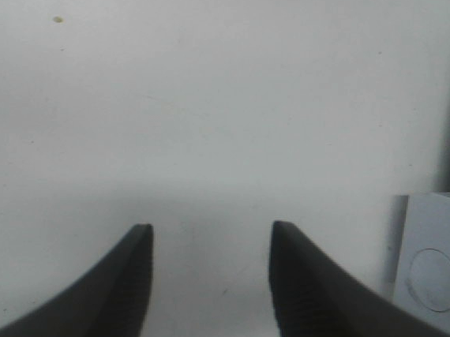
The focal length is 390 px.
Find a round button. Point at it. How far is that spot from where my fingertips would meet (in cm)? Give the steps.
Where the fingertips would meet: pixel (211, 252), depth ≈ 12.0 cm
Round button: pixel (433, 277), depth ≈ 23.4 cm
Ahead = object depth - fingertip depth = 23.4 - 12.0 = 11.4 cm
Right of the fingertips ≈ 13.0 cm
Down from the fingertips ≈ 4.4 cm
Distance = √(ahead² + right² + down²) = √(11.4² + 13.0² + 4.4²) = 17.8 cm
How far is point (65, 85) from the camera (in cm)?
21.3
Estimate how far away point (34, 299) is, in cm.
22.0
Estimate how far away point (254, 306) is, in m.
0.257
